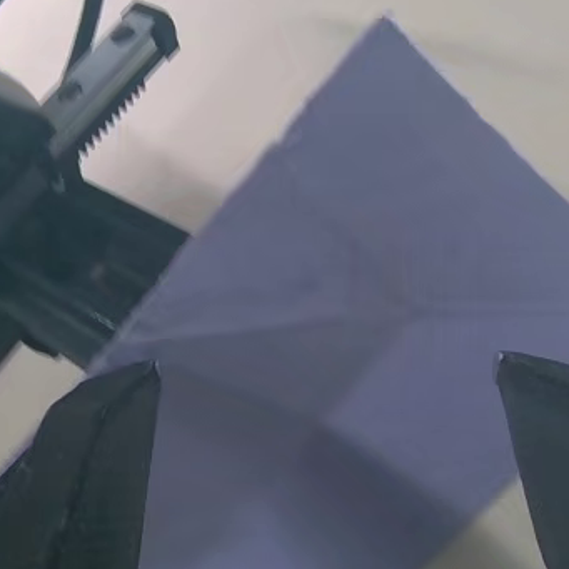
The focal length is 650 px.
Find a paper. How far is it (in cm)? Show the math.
Pixel: (326, 329)
Endpoints: (165, 279), (438, 551)
Size in pixels = sqrt((438 - 165)^2 + (551 - 279)^2) = 385 px
Actual size: about 6.9 cm
Depth = focal length * actual size / size in pixels = 650 * 6.9 / 385 = 11.6 cm
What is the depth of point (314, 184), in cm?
10.5
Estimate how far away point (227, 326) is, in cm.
10.7
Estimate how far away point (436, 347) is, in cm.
11.8
